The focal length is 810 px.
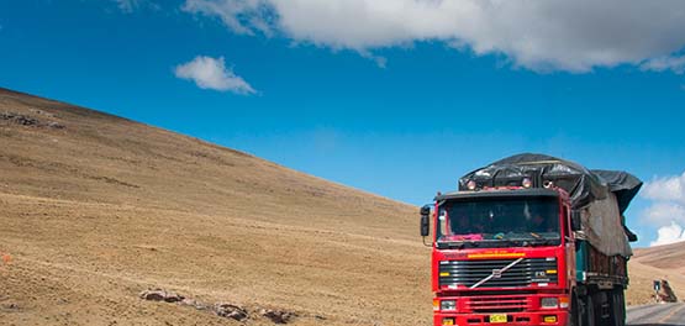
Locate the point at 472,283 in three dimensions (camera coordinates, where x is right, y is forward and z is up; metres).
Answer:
(2.71, 16.86, -2.53)

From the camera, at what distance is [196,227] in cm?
6808

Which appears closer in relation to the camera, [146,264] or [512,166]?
[512,166]

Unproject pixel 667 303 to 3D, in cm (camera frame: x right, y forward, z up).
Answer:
(2506, 6262, -1086)

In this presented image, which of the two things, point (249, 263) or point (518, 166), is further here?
point (249, 263)

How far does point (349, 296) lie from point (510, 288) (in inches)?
1406

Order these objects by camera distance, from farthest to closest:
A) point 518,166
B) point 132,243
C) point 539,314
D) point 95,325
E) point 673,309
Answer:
point 132,243
point 673,309
point 95,325
point 518,166
point 539,314

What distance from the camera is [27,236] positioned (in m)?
53.6

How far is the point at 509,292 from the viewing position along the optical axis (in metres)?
16.7

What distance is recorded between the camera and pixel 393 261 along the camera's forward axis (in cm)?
6851

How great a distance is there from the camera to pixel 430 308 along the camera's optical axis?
171 feet

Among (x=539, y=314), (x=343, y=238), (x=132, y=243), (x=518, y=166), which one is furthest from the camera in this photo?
(x=343, y=238)

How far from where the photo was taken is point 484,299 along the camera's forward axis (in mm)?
16776

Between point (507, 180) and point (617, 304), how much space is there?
8.17 metres

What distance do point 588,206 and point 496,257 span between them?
4.88 metres

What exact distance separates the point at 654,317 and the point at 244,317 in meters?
19.2

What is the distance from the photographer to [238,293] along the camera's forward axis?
47.0m

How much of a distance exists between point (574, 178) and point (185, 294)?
27.5 m

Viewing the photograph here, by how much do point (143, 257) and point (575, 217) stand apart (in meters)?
40.3

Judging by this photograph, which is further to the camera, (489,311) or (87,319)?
(87,319)

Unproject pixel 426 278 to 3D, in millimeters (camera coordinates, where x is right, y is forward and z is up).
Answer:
(6691, 64225, -9239)

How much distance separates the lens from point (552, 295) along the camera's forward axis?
16616mm

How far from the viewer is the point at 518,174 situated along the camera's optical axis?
64.6 feet
